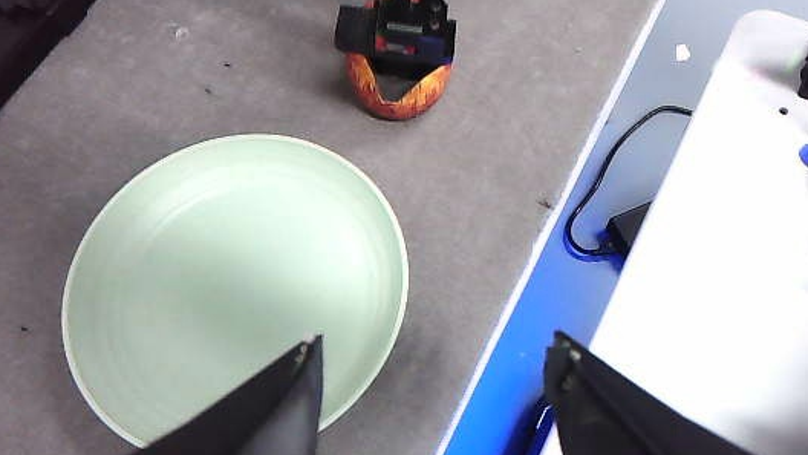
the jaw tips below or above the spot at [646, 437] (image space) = above
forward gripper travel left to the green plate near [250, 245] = 29.3 cm
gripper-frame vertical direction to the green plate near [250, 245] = down
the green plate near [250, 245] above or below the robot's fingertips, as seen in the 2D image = above
